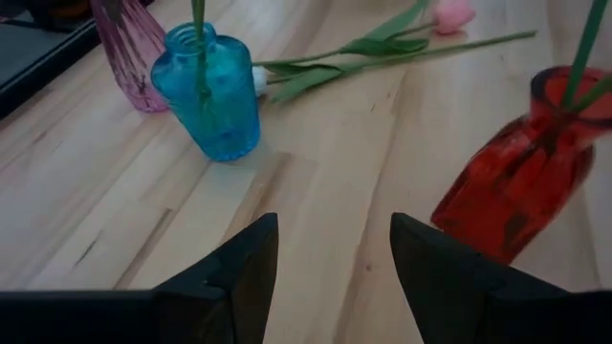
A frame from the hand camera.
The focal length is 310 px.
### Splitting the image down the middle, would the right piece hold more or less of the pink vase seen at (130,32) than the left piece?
Less

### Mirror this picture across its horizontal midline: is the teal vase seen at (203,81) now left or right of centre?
Left

